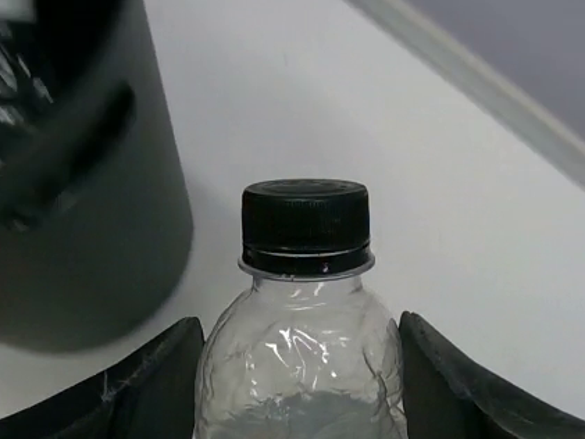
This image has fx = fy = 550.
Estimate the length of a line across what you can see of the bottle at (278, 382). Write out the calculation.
Physical span ≈ 4.6 cm
Opposite edges: (198, 382), (400, 382)
Apparent span = 400 - 198 = 202 px
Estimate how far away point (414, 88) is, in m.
0.45
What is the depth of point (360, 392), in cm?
11.4
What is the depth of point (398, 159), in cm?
43.1
